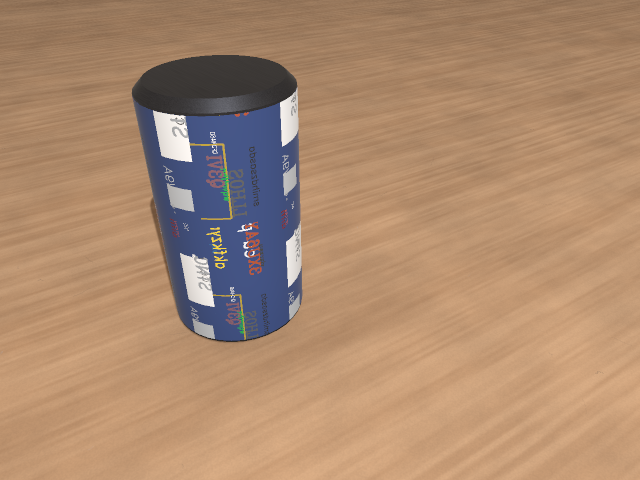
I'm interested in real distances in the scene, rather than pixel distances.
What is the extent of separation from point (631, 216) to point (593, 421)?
0.621 ft

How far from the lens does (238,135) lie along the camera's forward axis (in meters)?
0.19

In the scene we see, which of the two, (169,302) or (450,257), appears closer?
(169,302)

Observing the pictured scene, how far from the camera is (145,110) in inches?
7.47

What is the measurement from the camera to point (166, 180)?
0.665 feet

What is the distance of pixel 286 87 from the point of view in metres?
0.20

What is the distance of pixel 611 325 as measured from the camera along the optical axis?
26.2 cm

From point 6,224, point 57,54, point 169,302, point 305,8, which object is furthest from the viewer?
point 305,8

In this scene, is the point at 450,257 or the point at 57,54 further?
the point at 57,54

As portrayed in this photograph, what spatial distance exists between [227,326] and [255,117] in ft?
0.34

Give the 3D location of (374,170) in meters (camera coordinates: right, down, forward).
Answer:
(0.043, -0.055, 0.404)

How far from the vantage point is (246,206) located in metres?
0.21

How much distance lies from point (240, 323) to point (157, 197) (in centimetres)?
6.9

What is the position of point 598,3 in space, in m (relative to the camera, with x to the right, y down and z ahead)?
(0.538, -0.457, 0.989)

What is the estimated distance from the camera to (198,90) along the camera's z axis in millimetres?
190

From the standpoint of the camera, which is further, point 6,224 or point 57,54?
point 57,54

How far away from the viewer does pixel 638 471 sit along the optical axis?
19.6cm

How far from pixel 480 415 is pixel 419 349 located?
0.139 feet

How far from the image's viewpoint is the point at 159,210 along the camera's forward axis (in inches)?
8.65

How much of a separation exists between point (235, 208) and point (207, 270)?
34 millimetres

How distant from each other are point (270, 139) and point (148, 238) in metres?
0.16

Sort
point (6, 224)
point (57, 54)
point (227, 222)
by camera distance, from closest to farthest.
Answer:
point (227, 222)
point (6, 224)
point (57, 54)

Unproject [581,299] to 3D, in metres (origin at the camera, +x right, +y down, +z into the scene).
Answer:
(0.142, 0.032, 0.278)
